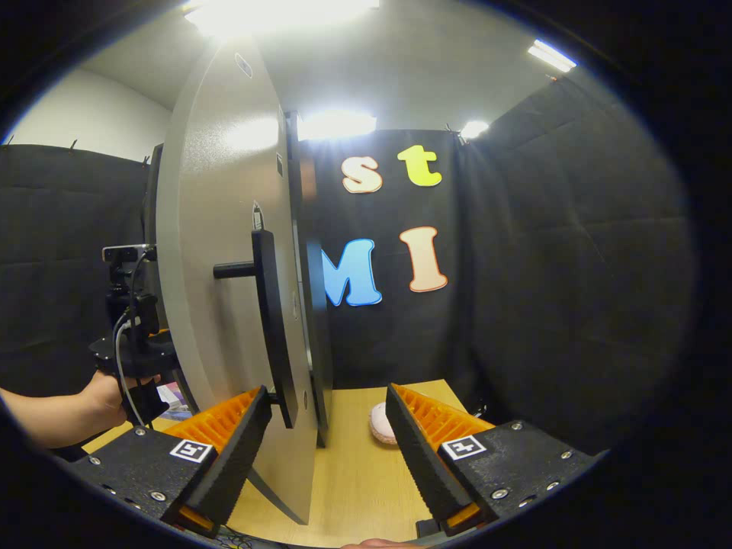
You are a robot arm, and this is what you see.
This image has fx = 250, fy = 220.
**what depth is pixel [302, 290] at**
Around 43cm

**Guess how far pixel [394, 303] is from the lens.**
Around 91cm

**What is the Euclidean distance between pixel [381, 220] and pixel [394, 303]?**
Around 38cm

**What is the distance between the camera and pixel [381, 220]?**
Around 97cm

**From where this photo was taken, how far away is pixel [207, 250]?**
Around 11cm

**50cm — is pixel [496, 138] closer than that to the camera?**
No

